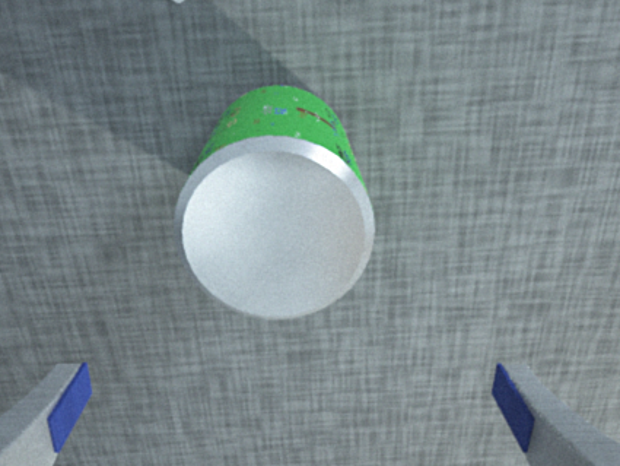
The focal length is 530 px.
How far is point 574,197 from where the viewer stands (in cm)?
30.8

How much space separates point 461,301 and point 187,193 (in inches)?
8.38

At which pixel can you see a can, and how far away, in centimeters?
[274, 208], 18.6 centimeters

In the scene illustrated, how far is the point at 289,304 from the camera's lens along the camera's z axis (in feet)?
0.665

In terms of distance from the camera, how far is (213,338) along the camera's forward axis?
34.0 cm

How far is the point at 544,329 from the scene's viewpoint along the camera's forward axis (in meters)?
0.346

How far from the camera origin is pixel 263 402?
0.364m

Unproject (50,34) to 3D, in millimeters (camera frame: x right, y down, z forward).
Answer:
(-128, -97, 262)

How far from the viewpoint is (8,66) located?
0.267 meters

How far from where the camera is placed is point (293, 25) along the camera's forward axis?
264 mm

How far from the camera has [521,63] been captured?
0.276 meters

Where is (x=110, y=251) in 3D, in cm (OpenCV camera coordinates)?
(-11.9, 1.2, 31.2)
